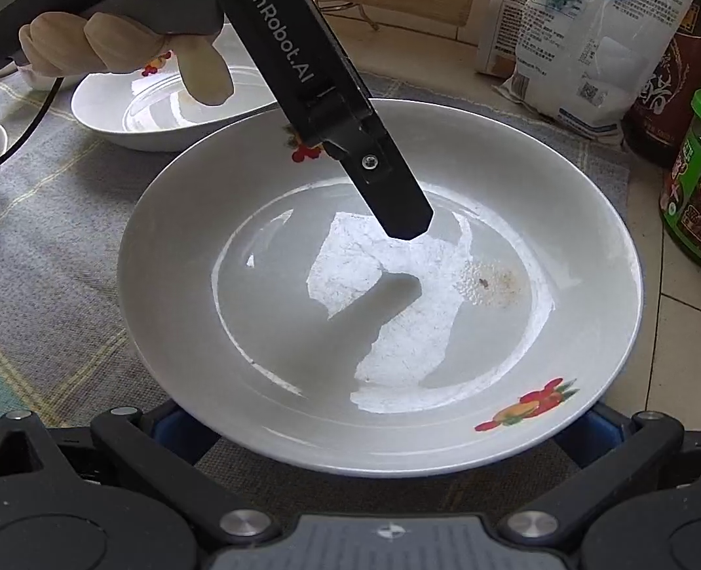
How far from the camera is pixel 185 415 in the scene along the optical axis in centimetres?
11.0

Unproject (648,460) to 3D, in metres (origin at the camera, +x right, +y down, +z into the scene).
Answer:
(0.049, 0.030, 0.067)

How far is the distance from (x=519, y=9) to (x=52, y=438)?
39.2cm

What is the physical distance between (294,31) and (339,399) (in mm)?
103

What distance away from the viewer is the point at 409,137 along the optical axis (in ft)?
0.670

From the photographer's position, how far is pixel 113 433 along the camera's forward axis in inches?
3.14

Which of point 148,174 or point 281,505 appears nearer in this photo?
point 281,505

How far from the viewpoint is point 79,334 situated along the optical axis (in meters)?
0.194

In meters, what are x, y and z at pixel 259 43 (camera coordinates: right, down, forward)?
(-0.025, -0.063, 0.117)

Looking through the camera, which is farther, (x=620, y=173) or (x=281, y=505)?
(x=620, y=173)

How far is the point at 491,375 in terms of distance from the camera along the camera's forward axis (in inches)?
5.60

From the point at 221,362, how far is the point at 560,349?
100 mm

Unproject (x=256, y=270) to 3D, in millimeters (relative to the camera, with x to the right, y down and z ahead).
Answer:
(-34, -5, 173)

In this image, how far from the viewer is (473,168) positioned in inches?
7.70

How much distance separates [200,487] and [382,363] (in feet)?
0.293

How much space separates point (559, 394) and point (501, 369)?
2.9cm

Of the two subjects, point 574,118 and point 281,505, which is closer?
point 281,505

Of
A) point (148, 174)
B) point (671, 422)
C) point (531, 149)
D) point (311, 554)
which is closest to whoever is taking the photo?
point (311, 554)

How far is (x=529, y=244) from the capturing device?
0.176 meters

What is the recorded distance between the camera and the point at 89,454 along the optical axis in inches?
3.19

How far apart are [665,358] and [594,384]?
0.116 metres

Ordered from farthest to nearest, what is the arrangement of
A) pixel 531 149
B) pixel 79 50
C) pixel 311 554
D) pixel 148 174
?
pixel 148 174 → pixel 531 149 → pixel 79 50 → pixel 311 554

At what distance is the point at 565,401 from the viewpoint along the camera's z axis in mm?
108
